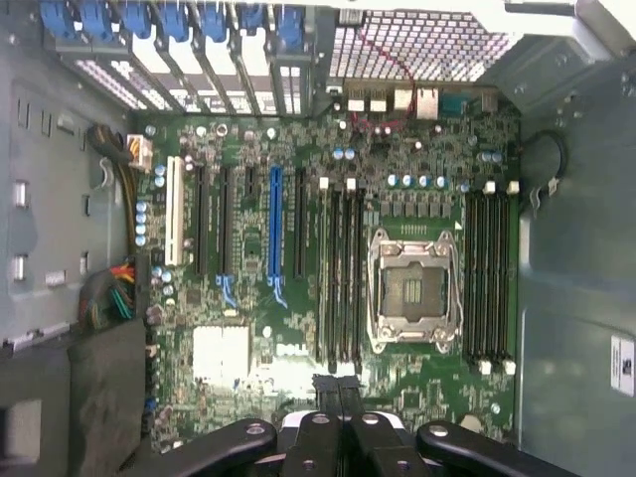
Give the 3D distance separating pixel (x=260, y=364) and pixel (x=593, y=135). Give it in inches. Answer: Pixel (x=593, y=135) lies at a distance from pixel (x=260, y=364) of about 11.7 in.
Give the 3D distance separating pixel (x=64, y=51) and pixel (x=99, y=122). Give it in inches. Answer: Pixel (x=99, y=122) lies at a distance from pixel (x=64, y=51) of about 2.6 in.
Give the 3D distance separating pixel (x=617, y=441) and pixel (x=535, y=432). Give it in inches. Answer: Pixel (x=535, y=432) lies at a distance from pixel (x=617, y=441) of about 3.5 in.
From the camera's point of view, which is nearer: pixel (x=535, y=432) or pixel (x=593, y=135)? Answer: Weighing pixel (x=535, y=432) against pixel (x=593, y=135) for camera distance, the nearer is pixel (x=593, y=135).
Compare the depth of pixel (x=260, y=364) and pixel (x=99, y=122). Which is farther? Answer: From the camera's viewpoint, the farther of pixel (x=260, y=364) and pixel (x=99, y=122) is pixel (x=260, y=364).
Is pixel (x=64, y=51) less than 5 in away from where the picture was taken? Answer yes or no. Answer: no
